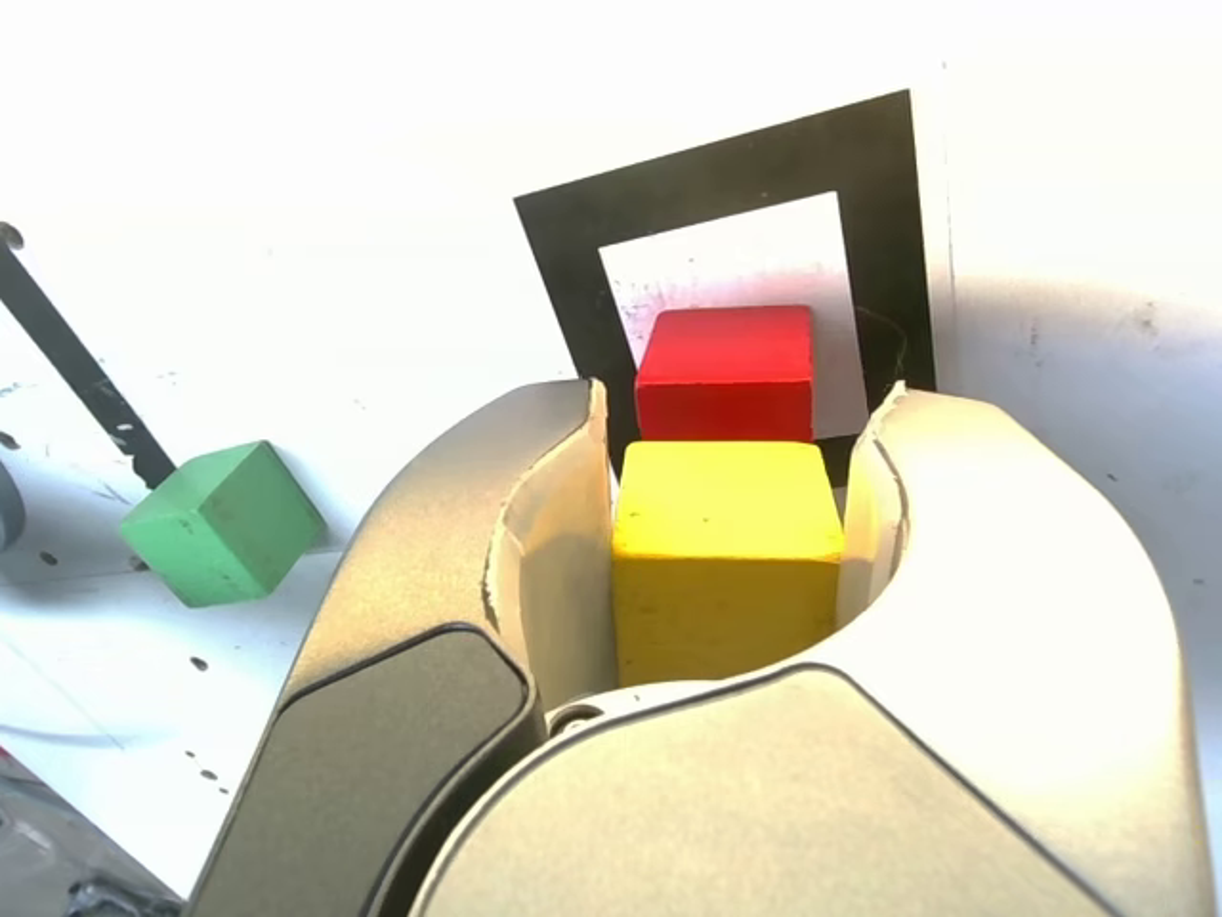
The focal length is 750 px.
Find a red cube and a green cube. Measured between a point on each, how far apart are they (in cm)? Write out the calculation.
Red cube: at (726, 371), depth ≈ 17.4 cm
Green cube: at (222, 520), depth ≈ 24.3 cm
Difference in the image plane ≈ 15.9 cm
Depth difference = 24.3 − 17.4 = 6.9 cm
Total distance = √(difference in the image plane² + depth difference²) = √(15.9² + 6.9²) = 17.3 cm
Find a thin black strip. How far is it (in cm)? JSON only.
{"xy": [73, 356], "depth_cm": 26.1}
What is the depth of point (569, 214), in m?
0.195
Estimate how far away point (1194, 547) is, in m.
0.214
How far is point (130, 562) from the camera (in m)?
0.327
